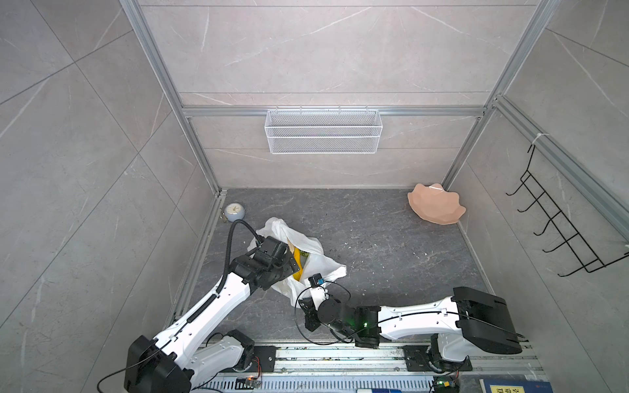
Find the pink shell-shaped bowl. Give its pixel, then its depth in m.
(437, 205), 1.141 m
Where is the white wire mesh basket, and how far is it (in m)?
(363, 134), 0.896 m
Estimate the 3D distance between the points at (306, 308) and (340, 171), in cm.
68.9
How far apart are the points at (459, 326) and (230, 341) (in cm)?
54.6
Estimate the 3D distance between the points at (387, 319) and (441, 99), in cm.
83.1
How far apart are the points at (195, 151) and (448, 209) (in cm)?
117.5
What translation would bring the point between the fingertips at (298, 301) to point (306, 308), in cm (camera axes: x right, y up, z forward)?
2.5, -1.2, -2.2
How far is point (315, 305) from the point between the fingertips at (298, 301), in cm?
9.5
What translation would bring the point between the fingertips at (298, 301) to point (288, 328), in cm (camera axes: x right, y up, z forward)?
-3.9, -12.0, 6.7
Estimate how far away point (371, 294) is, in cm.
88.7
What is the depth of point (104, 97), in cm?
61.7
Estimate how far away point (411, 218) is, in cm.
110.4
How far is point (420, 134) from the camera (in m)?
1.032
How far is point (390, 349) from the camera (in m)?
0.774
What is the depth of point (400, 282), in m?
0.919
